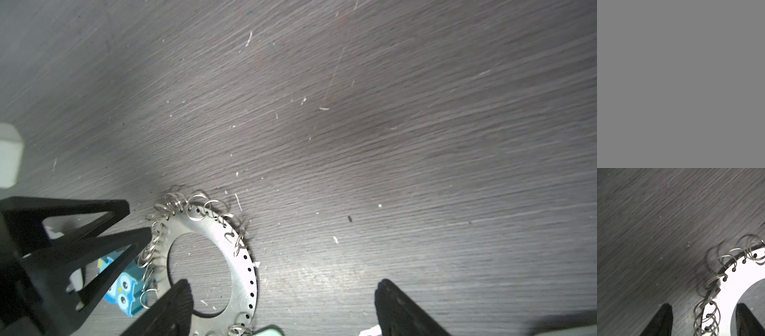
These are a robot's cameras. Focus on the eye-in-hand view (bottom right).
Measured from the camera, the spot at x=672, y=170 is 10.1 cm away.
Along the camera's viewing axis, the spot at x=663, y=169 is 10.1 cm out.
The spot at x=649, y=219 sits 10.9 cm from the camera.
The range from the camera to the spot at x=688, y=304 is 12.5 cm.
The range from the camera to the spot at x=608, y=305 is 12.3 cm.
The camera is separated from the spot at x=635, y=206 by 10.7 cm.
